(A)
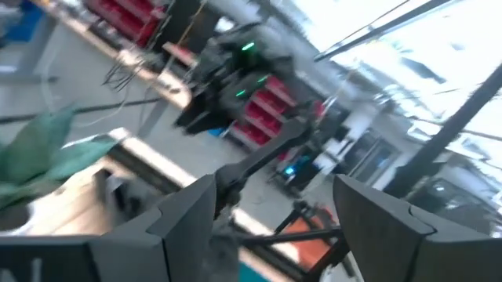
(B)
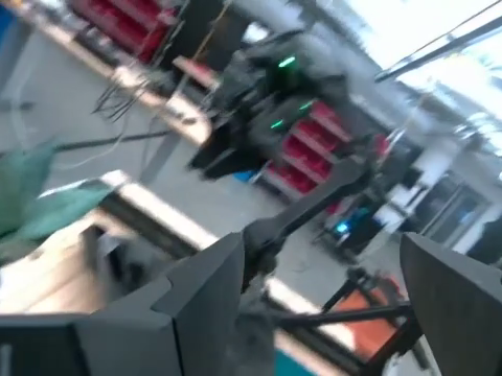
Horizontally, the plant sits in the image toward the left.
